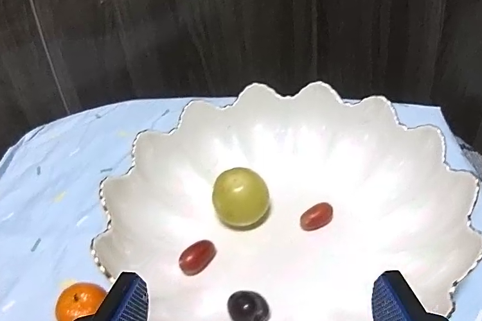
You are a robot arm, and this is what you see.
Q1. Suppose a bug flipped the camera feed horizontally. Would the green fruit near <240, 197> then show up to the left or right of the smaller orange near <80, 298>?
A1. left

Q2. To bring the dark blueberry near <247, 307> toward the smaller orange near <80, 298>, should the gripper drag it rightward in the image?
A2. no

Q3. If this image were a map with north pointing down, which of the green fruit near <240, 197> or the dark blueberry would lie further north?
A3. the dark blueberry

Q4. Rotate this image 180 degrees: would the green fruit near <240, 197> then appear lower than the dark blueberry?
A4. yes

